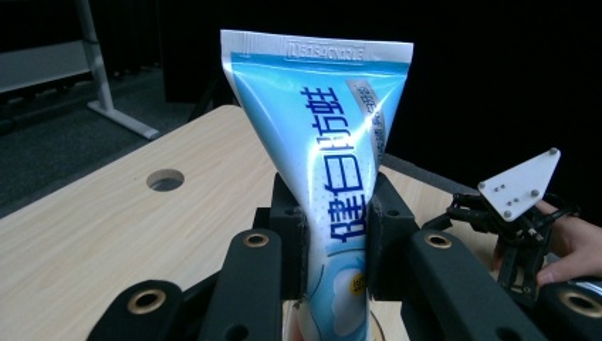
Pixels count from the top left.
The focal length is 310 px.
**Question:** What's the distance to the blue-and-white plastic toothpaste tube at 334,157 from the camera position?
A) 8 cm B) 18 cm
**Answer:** A

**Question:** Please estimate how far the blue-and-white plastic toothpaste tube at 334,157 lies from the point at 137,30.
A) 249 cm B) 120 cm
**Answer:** A

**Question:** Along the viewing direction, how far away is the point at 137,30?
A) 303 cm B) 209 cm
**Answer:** B

